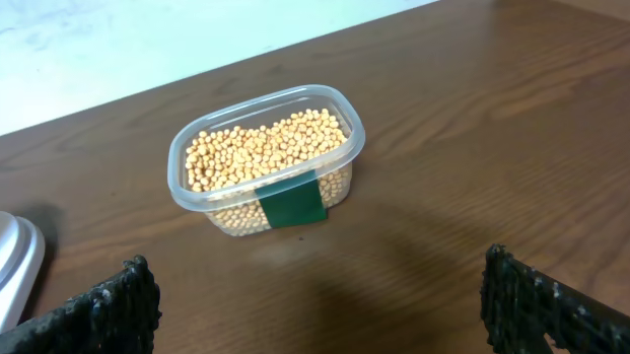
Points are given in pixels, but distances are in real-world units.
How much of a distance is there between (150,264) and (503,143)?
1.130 ft

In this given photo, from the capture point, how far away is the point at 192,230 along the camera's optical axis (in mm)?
309

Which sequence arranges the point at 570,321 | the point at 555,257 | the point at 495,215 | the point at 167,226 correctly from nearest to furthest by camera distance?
the point at 570,321 < the point at 555,257 < the point at 495,215 < the point at 167,226

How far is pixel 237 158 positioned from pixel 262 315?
12.8 centimetres

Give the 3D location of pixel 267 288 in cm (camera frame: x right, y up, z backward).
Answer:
(-3.7, -8.5, -25.2)

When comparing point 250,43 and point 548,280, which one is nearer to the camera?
point 548,280

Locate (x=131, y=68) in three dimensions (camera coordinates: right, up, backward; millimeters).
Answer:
(-296, 175, -523)

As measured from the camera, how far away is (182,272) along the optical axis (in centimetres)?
27.8

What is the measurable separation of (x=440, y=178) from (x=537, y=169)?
8.0 cm

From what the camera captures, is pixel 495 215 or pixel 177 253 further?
pixel 177 253

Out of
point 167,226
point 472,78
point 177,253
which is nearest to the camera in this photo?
point 177,253

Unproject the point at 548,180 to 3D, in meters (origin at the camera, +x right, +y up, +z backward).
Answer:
(0.195, -0.003, -0.274)

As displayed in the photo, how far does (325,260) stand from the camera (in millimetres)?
261

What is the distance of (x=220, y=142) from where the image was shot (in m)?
0.301

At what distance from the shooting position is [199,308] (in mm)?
250

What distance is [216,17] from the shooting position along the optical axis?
51.6 cm

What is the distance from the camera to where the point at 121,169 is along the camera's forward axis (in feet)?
1.323

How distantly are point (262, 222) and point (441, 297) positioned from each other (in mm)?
144

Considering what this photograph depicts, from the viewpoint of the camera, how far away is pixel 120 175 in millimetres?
395

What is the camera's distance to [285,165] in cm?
26.8

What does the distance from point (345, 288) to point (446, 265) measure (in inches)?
2.97

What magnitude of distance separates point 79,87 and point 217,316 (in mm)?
478

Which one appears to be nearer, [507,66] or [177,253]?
[177,253]
